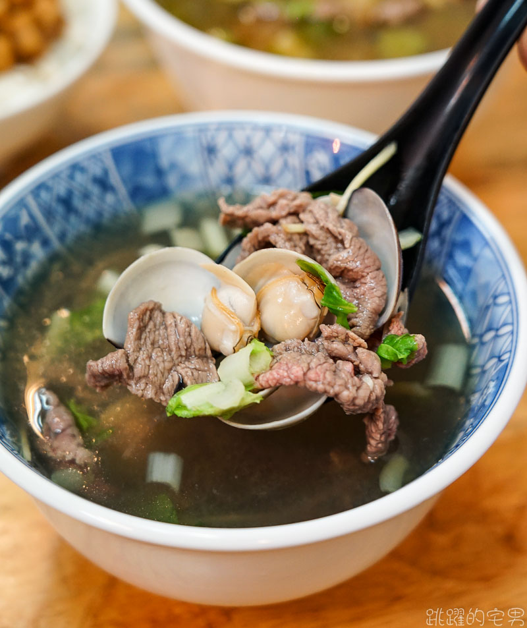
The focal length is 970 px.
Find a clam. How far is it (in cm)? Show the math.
Location: (186, 296)
Opposite edges: (114, 285), (255, 308)
Span in pixels = √((255 − 114)² + (308 − 285)²) = 143 px
Actual span ≈ 3.7 cm
Distance = focal length × actual span / span in pixels = 970 × 3.7 / 143 = 25.1 cm
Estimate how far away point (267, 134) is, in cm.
30.3
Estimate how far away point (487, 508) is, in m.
0.265
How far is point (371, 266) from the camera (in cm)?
25.0
